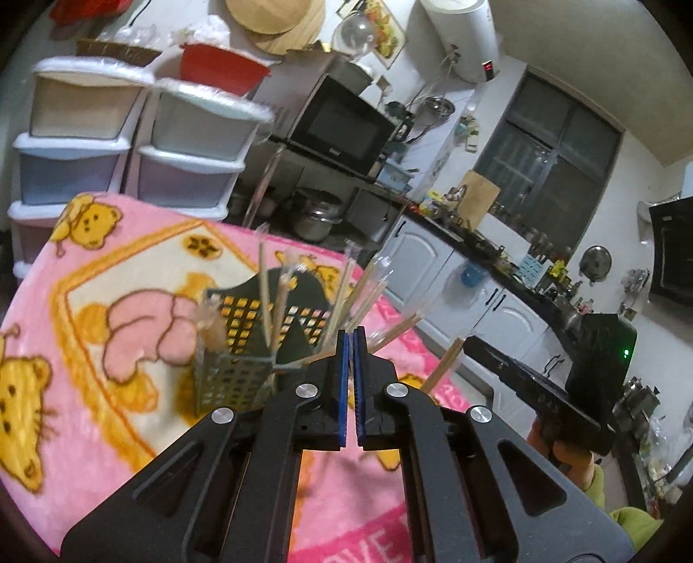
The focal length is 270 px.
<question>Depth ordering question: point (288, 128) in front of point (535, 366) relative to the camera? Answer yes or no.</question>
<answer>yes</answer>
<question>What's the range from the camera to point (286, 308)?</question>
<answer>0.29 meters</answer>
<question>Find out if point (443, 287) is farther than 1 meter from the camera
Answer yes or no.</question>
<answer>yes</answer>
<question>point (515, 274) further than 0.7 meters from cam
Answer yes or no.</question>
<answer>yes</answer>
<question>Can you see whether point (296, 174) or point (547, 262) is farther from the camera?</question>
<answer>point (547, 262)</answer>
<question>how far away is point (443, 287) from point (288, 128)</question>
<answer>1.37 meters</answer>
